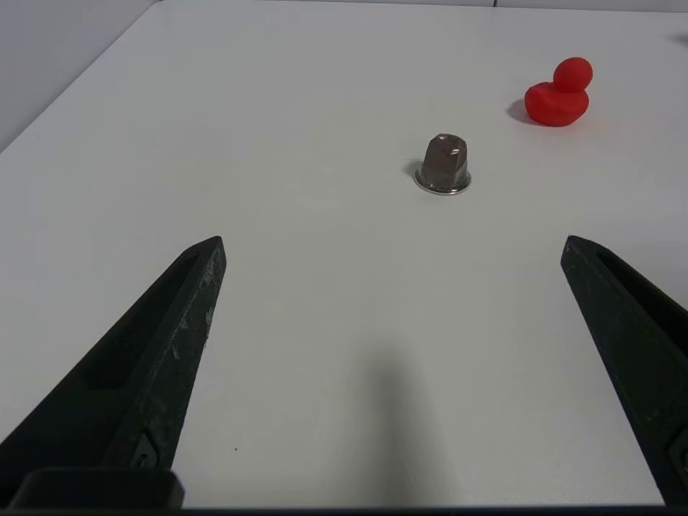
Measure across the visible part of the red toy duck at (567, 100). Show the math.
True size ~ 3.8 cm
Edge pixels: (552, 81), (580, 116)
Size in pixels = sqrt((580 - 552)**2 + (116 - 81)**2) = 45 px
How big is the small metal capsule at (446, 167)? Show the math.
True size ~ 4.3 cm
Edge pixels: (434, 193), (461, 138)
Size in pixels = sqrt((461 - 434)**2 + (193 - 138)**2) = 61 px
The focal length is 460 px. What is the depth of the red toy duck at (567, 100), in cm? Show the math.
Depth = focal length * true size / size in pixels = 460 * 3.8 / 45 = 38.8 cm
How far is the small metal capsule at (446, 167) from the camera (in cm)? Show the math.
Depth = focal length * true size / size in pixels = 460 * 4.3 / 61 = 32.4 cm
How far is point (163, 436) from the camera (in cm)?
9.7
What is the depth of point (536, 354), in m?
0.246
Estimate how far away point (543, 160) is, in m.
0.367
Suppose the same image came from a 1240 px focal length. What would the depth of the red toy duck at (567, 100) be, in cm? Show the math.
Depth = focal length * true size / size in pixels = 1240 * 3.8 / 45 = 104.7 cm
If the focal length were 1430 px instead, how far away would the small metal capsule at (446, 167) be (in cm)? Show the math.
Depth = focal length * true size / size in pixels = 1430 * 4.3 / 61 = 100.8 cm
